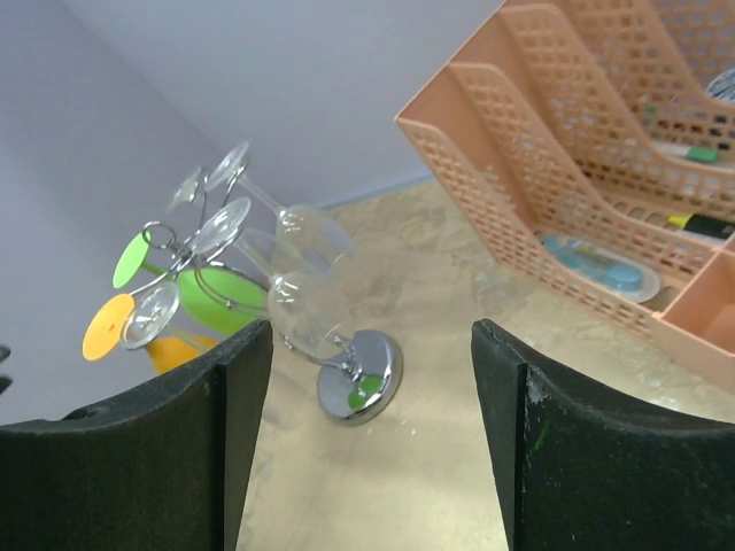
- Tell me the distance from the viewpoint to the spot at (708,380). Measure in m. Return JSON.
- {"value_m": 0.414}
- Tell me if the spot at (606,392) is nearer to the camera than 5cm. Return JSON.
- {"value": false}
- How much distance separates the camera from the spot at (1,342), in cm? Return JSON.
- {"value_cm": 67.9}
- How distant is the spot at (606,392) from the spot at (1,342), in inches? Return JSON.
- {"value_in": 33.7}
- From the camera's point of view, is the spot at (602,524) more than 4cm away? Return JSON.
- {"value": true}
